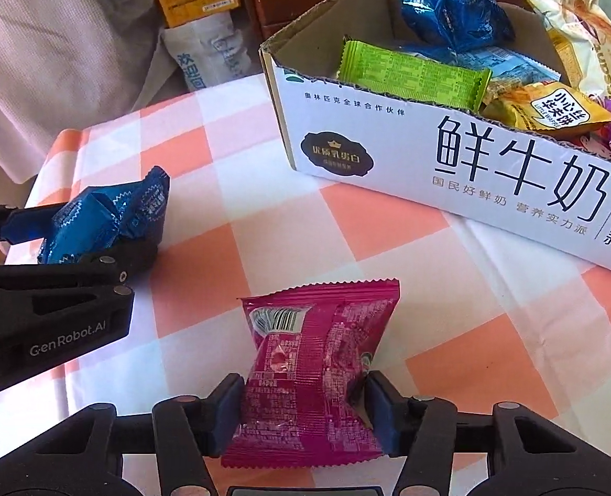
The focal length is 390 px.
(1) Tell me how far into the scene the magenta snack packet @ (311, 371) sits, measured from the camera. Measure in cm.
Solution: Around 11.7cm.
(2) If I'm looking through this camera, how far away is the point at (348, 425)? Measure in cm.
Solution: Maybe 11.3cm.
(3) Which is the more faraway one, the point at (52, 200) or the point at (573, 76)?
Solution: The point at (52, 200) is farther.
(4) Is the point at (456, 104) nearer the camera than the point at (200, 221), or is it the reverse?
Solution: Closer: the point at (456, 104)
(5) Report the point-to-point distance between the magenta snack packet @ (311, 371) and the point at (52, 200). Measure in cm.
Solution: The distance is about 27.6cm.
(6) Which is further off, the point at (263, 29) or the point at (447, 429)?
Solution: The point at (263, 29), it's more distant.
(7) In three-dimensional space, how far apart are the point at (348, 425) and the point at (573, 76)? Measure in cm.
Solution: I get 28.4cm.
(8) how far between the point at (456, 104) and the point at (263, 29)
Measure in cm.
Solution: That's roughly 40.7cm.
